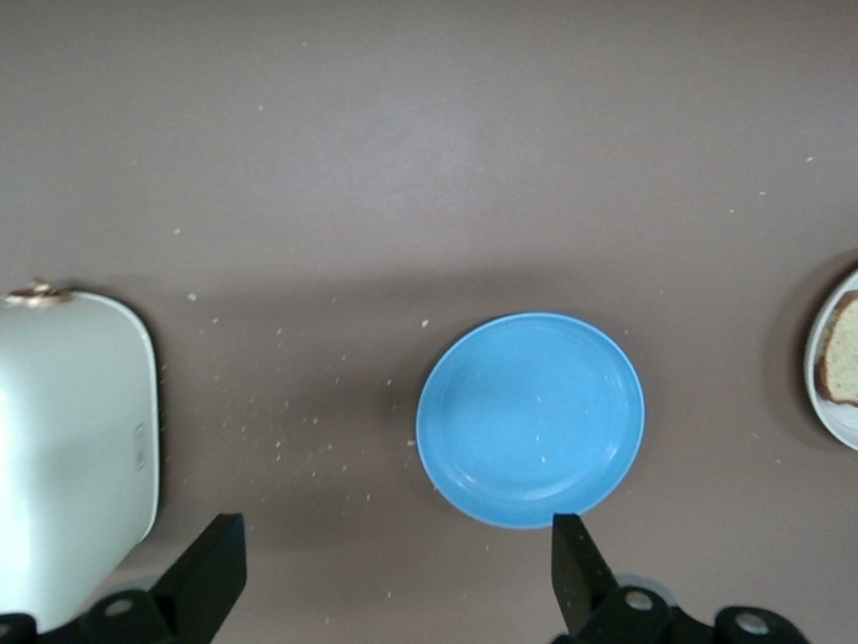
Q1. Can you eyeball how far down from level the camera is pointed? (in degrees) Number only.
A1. 78

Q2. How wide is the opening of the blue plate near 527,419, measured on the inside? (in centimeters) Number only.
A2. 19

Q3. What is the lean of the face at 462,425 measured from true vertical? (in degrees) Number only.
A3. 86

